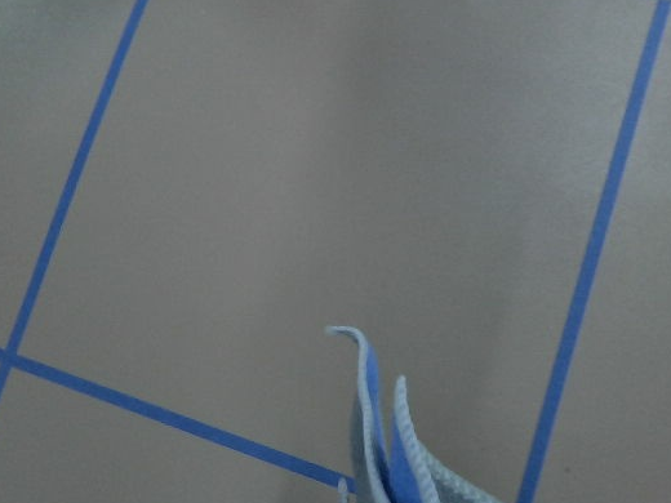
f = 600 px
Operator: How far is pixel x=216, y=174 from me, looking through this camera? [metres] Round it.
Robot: Around 0.47 m.
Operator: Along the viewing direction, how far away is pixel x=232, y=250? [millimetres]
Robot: Around 454 mm.
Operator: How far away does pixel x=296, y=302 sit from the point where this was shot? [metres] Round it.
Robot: Around 0.44 m.
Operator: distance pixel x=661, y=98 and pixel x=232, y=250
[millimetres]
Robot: Around 330 mm.
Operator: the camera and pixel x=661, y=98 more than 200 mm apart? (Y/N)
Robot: Y.
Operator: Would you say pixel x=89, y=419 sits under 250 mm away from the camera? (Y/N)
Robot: N.
